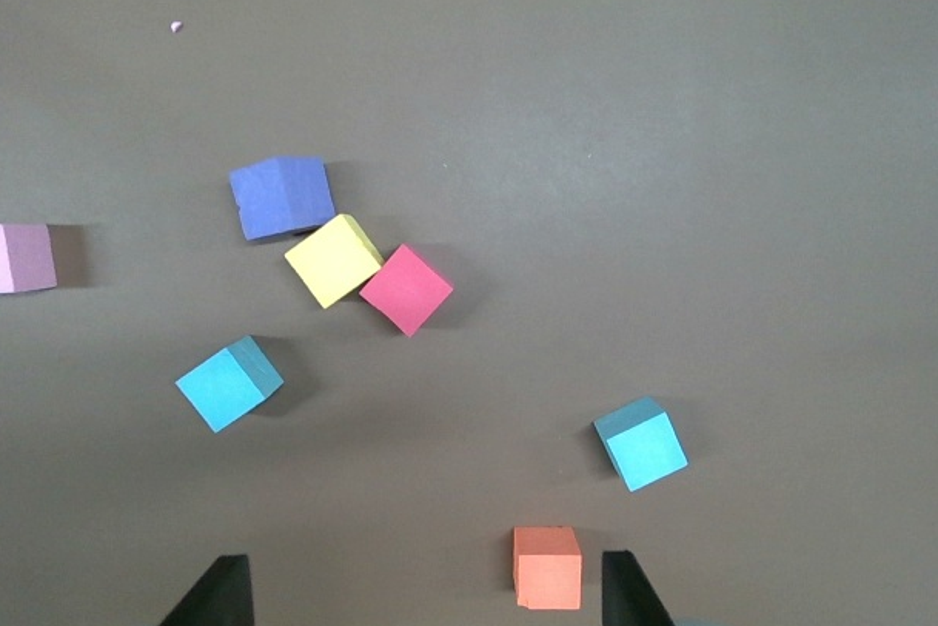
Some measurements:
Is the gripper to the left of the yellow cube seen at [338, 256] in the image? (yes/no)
no
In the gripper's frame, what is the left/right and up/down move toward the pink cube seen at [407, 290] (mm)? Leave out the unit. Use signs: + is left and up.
[+39, +63]
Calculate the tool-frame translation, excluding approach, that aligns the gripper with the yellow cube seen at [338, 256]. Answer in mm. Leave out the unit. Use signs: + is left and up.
[+98, +93]
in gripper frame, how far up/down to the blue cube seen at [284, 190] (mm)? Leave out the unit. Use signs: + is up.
+148
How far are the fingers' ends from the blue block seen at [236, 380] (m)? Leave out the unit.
0.418
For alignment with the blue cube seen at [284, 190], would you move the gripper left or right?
left
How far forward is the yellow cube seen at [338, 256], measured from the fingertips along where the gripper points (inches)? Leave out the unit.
14.5
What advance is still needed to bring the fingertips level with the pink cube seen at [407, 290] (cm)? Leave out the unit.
37.7
